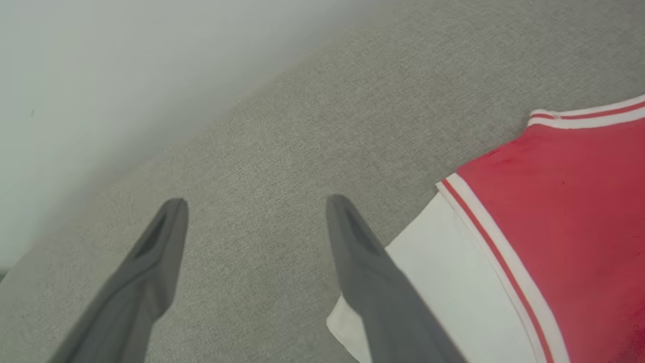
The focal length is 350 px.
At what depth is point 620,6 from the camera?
0.314 meters

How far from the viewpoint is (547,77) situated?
0.299 metres

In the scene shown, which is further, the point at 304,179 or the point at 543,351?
the point at 304,179

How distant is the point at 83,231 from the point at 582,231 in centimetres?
43.7

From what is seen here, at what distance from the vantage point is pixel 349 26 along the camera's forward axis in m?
0.384

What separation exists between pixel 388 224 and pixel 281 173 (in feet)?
0.337

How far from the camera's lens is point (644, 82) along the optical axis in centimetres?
28.2

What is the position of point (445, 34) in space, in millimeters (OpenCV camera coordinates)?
(113, -137, 343)

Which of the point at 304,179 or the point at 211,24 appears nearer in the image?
the point at 304,179

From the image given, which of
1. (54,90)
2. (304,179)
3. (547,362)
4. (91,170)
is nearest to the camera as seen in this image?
(547,362)

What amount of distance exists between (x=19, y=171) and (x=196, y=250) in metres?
0.339

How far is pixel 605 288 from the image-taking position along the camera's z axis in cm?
22.8

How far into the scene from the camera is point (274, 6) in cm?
44.8

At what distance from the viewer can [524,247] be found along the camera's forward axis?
9.82 inches

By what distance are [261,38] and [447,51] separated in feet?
0.833

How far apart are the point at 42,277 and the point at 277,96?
0.319m

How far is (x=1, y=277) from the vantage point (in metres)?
0.569

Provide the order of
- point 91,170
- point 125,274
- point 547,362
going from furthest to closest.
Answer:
point 91,170
point 547,362
point 125,274

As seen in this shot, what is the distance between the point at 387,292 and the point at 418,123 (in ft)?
0.823

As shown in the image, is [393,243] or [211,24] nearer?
[393,243]

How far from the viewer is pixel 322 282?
0.267m

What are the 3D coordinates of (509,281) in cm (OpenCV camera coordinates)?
(12.0, 6.5, 24.6)

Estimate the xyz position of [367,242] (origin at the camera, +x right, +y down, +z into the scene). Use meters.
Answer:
(0.010, 0.015, 0.087)
